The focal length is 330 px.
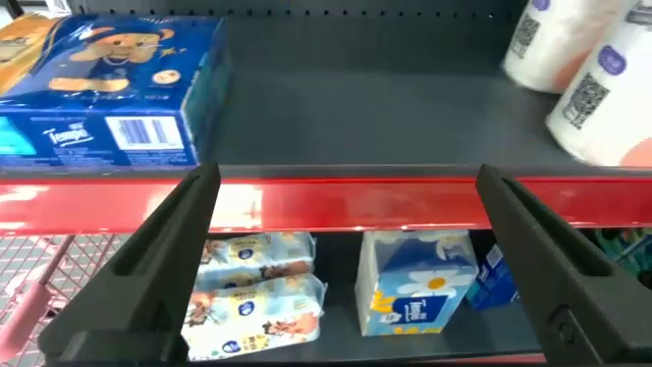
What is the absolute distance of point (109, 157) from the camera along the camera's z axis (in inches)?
8.20

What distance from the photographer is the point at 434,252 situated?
1.443 ft

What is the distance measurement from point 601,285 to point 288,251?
508 mm

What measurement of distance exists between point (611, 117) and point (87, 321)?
11.77 inches

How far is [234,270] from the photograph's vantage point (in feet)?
1.780

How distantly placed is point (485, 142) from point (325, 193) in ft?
0.445

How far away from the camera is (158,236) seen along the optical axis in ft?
0.297

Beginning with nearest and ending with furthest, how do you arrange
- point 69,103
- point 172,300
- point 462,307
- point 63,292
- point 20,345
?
point 172,300, point 69,103, point 20,345, point 63,292, point 462,307

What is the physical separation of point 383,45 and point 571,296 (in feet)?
1.172

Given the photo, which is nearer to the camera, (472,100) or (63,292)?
(472,100)

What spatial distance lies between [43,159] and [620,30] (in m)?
0.373

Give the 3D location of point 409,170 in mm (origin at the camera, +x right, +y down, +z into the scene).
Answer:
(59, -11, 235)

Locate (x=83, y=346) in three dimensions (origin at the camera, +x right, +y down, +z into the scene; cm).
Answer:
(-4.4, 2.9, 6.0)

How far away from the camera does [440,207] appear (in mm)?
238

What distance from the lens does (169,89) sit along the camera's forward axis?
19.8 cm

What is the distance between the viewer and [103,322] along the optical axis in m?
0.066

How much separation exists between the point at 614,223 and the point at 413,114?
17.4 cm

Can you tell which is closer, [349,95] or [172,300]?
[172,300]

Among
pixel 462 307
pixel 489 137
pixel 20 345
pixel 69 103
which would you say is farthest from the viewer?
pixel 462 307

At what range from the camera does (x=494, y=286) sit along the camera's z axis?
0.549 m

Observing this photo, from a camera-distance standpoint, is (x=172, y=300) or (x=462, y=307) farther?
(x=462, y=307)

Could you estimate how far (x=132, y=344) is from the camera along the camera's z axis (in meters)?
0.062

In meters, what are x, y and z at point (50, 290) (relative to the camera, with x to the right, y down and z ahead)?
(-0.340, 0.128, 0.410)
